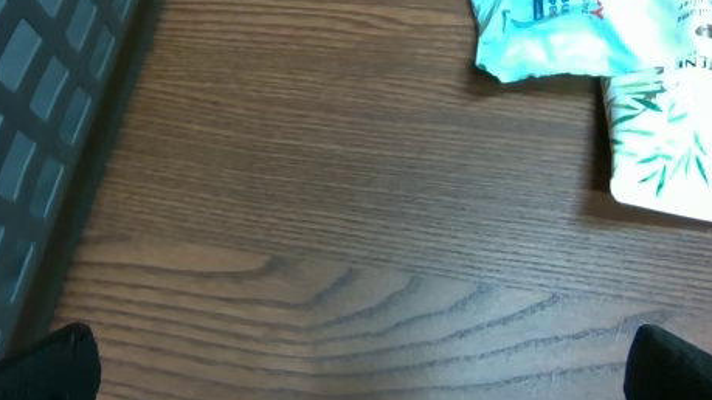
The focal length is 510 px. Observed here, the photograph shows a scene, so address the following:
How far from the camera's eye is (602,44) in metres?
0.24

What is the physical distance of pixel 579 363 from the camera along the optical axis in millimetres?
221

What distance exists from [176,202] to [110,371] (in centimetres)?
8.6

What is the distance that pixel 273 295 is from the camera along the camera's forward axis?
0.802 feet

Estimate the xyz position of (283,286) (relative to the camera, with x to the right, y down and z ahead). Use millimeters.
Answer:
(-35, 41, 246)

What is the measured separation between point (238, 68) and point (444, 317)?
18.2 centimetres

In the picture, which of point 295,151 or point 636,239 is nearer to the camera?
point 636,239

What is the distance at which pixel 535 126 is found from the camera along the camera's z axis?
263mm

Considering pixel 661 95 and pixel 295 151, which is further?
pixel 295 151

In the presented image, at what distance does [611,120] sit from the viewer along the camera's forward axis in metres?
0.24

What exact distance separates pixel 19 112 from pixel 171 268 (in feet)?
0.33

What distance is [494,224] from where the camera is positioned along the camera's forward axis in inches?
9.71

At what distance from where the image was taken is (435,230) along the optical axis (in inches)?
9.78

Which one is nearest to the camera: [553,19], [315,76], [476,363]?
[476,363]

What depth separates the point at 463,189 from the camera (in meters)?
0.25

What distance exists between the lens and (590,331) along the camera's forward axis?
225 mm

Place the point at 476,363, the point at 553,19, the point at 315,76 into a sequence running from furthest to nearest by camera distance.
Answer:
the point at 315,76, the point at 553,19, the point at 476,363

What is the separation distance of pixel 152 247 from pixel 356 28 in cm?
16.9

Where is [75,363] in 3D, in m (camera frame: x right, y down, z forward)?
(-0.049, 0.029, 0.089)

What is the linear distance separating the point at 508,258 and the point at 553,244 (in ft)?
0.07

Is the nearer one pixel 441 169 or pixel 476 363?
pixel 476 363

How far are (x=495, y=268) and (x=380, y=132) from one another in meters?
0.09

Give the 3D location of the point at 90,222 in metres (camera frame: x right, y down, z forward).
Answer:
(-0.141, 0.012, 0.268)
